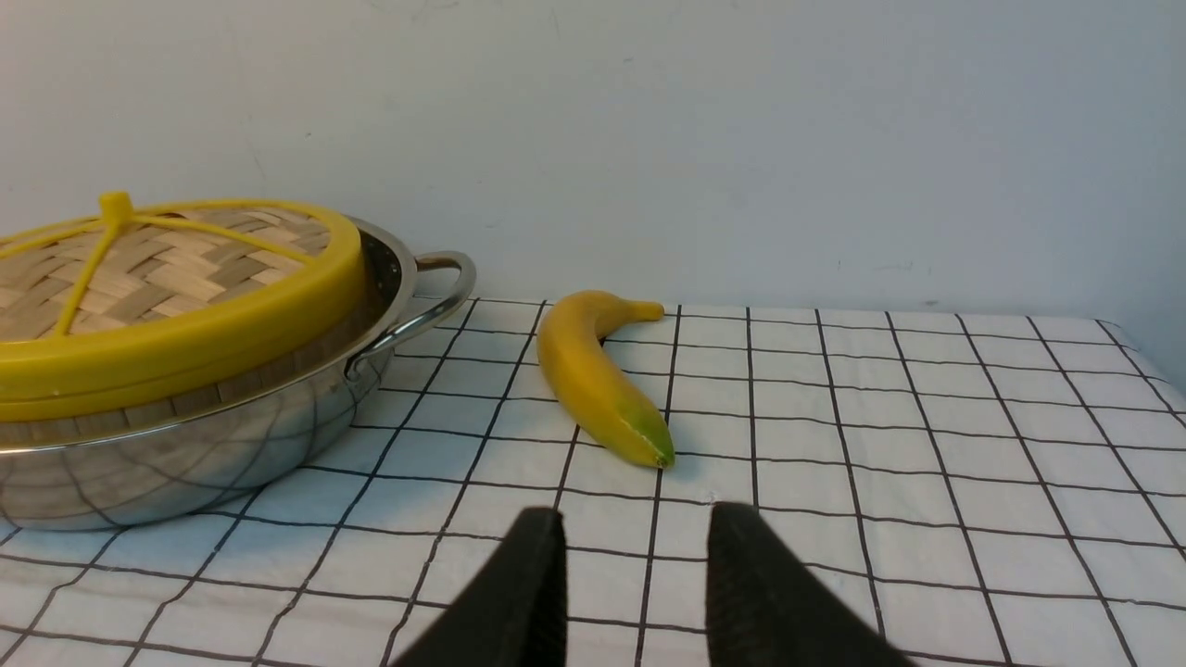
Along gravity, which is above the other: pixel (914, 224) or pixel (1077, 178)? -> pixel (1077, 178)
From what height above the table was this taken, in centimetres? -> 26.2 centimetres
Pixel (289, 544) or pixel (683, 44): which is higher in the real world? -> pixel (683, 44)
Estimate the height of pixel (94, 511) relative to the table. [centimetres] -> 2.6 centimetres
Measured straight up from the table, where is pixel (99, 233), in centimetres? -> 11.0 centimetres
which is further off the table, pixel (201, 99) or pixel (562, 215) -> pixel (201, 99)
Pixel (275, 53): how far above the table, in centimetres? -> 16.5 centimetres
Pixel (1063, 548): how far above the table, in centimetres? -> 0.0 centimetres
